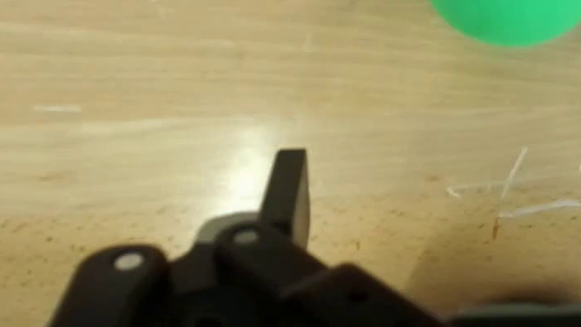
[request] Along the viewing direction, how far away is the surface at (576, 169)?
[reply] Roughly 260mm.
[request] Guess how far the surface at (482, 282) is from the lens.
[reply] It's about 299mm away.
[request] What's the camera-distance offset of the surface at (153, 131) beyond the surface at (424, 319)?
[reply] About 180mm further away.
